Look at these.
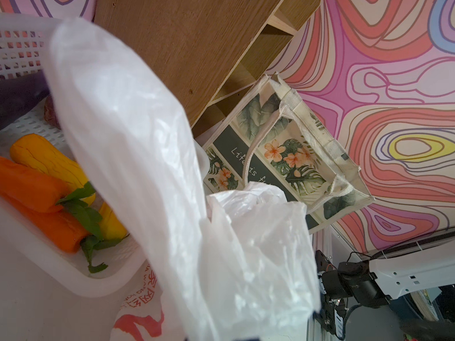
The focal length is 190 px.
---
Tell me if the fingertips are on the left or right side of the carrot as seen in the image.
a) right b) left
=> a
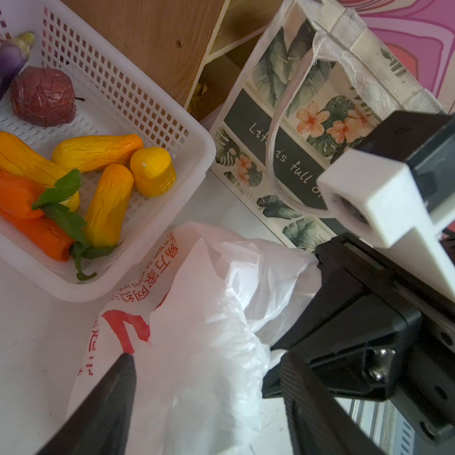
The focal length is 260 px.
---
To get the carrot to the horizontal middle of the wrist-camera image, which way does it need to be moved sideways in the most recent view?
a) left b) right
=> b
